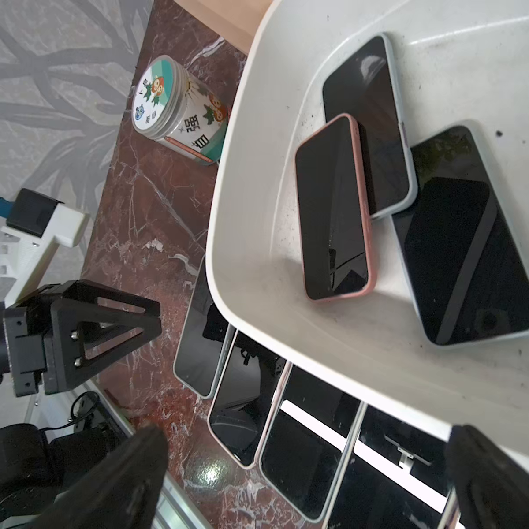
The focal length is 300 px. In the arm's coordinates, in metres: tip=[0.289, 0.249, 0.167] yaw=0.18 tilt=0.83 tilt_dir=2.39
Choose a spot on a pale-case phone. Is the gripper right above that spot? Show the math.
Pale-case phone: at (368, 115)
Going straight down, the gripper lands at: (395, 386)
Error right in the picture ≈ -0.029 m
Error up in the picture ≈ 0.195 m
Picture right, in the arm's axes = (cos(yaw), sin(yaw)) = (cos(0.18), sin(0.18)) = (0.984, 0.179)
Picture up, in the arm's axes = (-sin(yaw), cos(yaw)) = (-0.179, 0.984)
Move = error right * picture right + error up * picture up = -0.029 * (0.984, 0.179) + 0.195 * (-0.179, 0.984) = (-0.063, 0.187) m
Target = tip + move = (0.289, 0.249) + (-0.063, 0.187) = (0.226, 0.436) m
Length of the move = sqrt((-0.063)^2 + 0.187^2) = 0.197 m
Lined up (within 0.02 m)? 0.197 >= 0.02, so no
